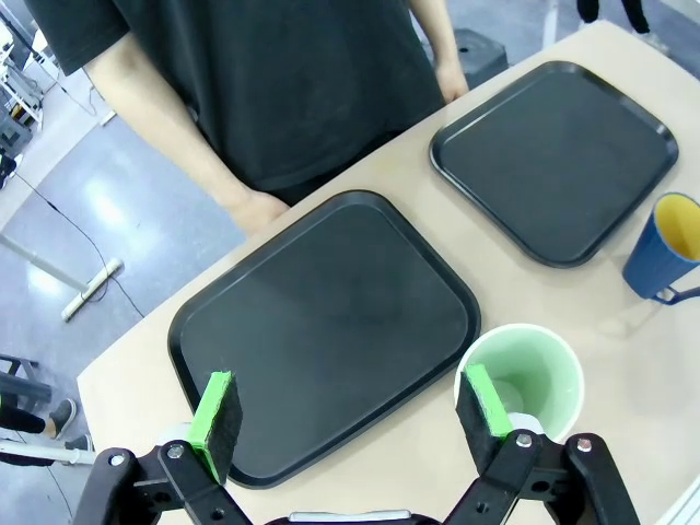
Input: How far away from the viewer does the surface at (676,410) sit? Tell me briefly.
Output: About 0.307 metres.
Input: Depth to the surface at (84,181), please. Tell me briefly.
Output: Close to 2.201 metres.
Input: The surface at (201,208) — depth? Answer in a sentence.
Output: The surface at (201,208) sits about 1.768 metres away.
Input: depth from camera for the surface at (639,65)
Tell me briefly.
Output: Maybe 0.513 metres.
